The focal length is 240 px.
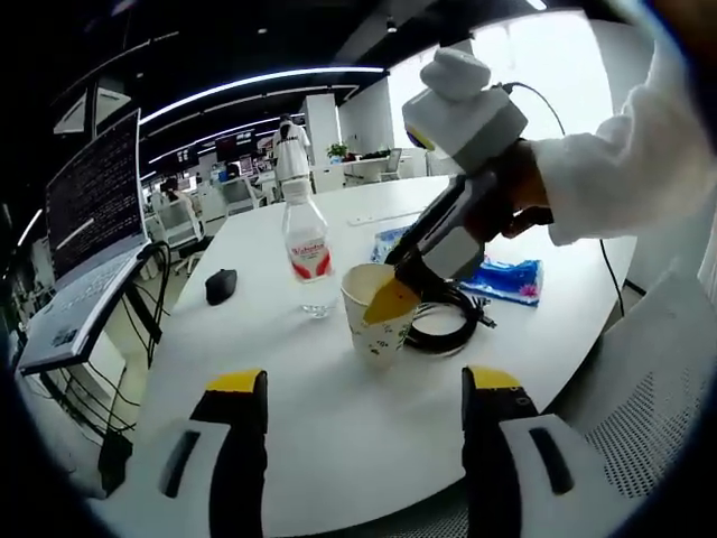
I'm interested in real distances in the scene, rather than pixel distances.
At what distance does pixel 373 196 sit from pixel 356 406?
2.768ft

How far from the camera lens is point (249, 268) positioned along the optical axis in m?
0.468

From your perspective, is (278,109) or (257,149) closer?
(257,149)

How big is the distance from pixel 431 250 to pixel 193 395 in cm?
29.7

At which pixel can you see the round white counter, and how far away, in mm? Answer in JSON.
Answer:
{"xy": [336, 448], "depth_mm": 153}

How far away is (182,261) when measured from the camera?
261.5 cm

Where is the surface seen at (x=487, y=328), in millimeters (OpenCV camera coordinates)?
(150, 75, 253)

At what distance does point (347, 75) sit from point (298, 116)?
1857mm

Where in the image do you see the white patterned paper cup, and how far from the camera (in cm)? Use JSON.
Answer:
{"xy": [379, 342], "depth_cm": 19.8}

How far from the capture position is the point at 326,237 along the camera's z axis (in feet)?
0.884

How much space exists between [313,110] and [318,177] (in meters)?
3.282

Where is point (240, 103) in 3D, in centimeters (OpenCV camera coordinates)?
(-283.9, -372.2, 384.7)

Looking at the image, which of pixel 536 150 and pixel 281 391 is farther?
pixel 281 391

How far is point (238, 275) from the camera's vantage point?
44.8 centimetres

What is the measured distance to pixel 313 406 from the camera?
19.4cm

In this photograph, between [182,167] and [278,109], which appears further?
[278,109]

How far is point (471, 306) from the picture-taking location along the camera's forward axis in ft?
0.890

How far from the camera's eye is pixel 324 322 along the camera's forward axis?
302 millimetres

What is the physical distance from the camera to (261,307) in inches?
13.43
